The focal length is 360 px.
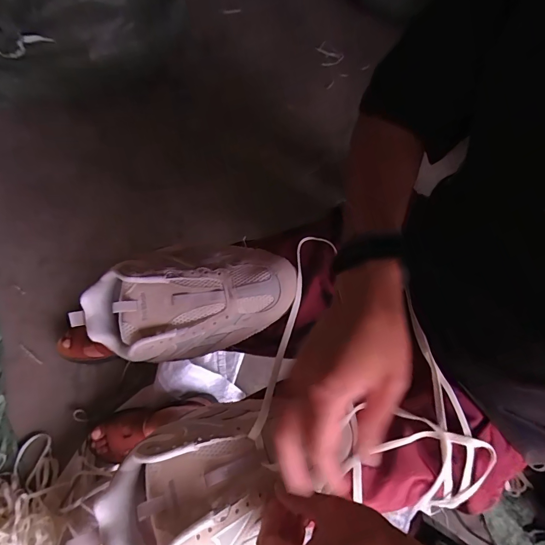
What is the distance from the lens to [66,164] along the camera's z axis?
43.49 inches

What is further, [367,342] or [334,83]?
[334,83]

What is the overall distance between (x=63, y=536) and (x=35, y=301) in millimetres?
538

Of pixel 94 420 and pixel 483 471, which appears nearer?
pixel 483 471

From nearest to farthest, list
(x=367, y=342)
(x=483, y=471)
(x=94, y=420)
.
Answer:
(x=367, y=342), (x=483, y=471), (x=94, y=420)

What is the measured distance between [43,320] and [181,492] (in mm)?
781

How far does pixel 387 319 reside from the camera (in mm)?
256

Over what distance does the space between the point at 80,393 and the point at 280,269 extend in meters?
0.713

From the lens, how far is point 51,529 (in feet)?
2.358

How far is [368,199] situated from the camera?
341mm

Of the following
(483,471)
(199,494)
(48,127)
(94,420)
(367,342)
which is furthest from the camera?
(48,127)

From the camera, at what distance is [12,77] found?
1.028 meters

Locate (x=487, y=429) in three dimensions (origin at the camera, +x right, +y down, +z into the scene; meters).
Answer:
(0.227, 0.165, 0.366)

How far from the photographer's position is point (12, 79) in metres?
1.033

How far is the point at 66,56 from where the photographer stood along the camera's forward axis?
994mm

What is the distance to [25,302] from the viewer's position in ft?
3.115

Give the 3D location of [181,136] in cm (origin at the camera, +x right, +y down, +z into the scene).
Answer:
(-28.7, -42.9, 116.0)

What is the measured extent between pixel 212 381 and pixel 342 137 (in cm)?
81.8

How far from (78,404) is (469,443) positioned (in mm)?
848

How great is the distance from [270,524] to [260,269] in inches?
9.98

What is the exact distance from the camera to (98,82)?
107.4cm

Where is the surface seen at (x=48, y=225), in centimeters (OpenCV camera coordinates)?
(-68.0, -14.1, 112.8)

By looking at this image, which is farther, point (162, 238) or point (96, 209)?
point (96, 209)
